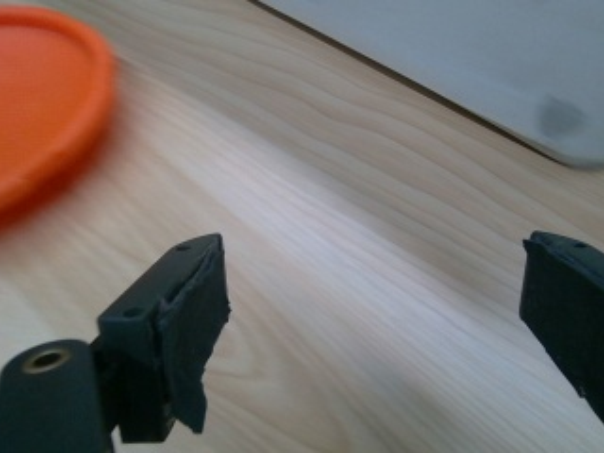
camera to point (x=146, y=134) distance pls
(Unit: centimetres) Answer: 20.5
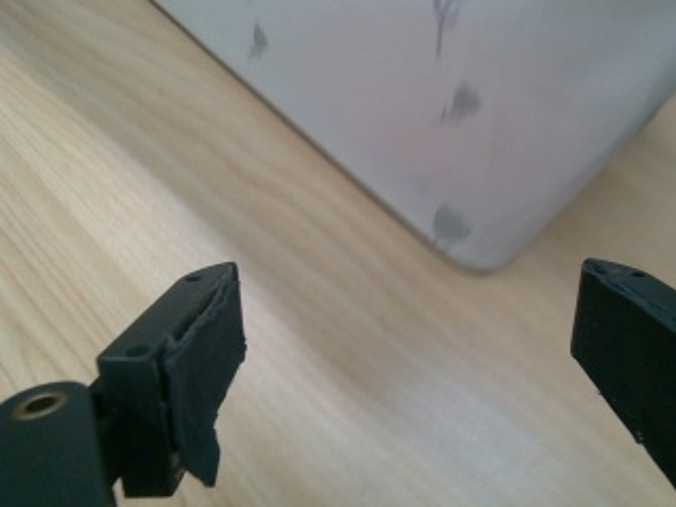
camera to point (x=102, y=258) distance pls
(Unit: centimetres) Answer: 19.2
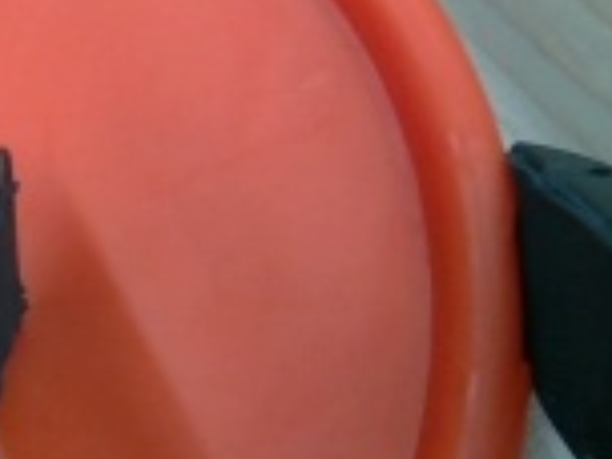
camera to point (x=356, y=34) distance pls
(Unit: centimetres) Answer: 10.4
